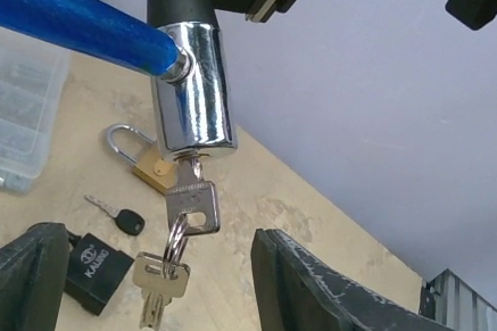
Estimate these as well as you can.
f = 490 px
If this photo were rotated 180 degrees, would the brass padlock end up left of centre?

no

Suppose the photo fades out column by column, beginning on the right. Is the brass padlock gone before the middle of the picture?

no

Suppose the gripper picks items starting from the bottom of the frame and working up. Which of the small key at 129,220 or the brass padlock does it pick second?

the brass padlock

After turning the picture upside down, would the brass padlock end up nearer the bottom edge than the small key at 129,220?

yes

